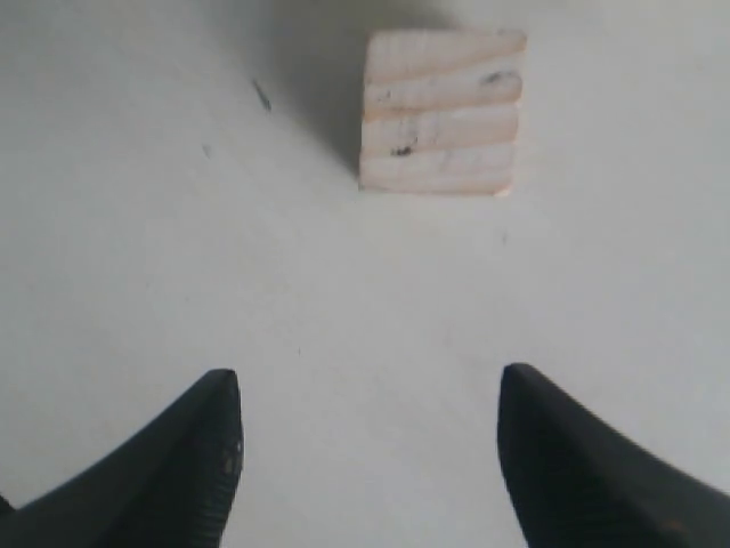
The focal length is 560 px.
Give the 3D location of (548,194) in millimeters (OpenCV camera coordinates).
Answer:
(75, -23, 227)

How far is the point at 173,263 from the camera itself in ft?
0.82

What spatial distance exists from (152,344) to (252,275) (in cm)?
5.7

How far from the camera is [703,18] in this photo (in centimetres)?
21.2

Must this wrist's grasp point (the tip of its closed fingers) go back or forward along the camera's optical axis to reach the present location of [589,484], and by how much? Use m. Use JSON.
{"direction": "back", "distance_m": 0.041}

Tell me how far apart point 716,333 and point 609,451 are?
0.577ft

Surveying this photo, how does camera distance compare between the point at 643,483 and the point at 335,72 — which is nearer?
the point at 643,483

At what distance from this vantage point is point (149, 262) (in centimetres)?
25.1

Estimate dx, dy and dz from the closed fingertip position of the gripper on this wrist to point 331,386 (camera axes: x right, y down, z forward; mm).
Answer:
(-15, 25, 127)

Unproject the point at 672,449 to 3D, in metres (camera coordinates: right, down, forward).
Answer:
(0.126, 0.080, 0.232)

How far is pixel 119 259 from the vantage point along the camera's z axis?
0.828 ft

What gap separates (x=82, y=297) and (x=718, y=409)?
27.4 centimetres

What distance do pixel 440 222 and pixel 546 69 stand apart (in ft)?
0.24

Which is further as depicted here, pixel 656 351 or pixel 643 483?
pixel 656 351

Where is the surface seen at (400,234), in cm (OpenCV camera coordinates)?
(1.6, -0.8, 23.6)

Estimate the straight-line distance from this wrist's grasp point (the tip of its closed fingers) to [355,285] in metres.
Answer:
0.12

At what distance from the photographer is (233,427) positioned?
11.5cm

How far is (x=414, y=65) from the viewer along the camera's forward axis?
0.589 feet

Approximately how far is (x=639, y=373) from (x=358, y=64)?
0.557ft

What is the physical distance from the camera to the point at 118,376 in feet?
0.85

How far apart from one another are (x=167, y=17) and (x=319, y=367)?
0.16 meters

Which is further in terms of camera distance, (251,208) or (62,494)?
(251,208)

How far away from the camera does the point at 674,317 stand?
0.744 feet

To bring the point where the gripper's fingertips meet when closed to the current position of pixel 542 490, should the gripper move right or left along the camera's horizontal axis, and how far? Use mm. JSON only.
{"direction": "right", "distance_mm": 29}

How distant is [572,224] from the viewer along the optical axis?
227mm
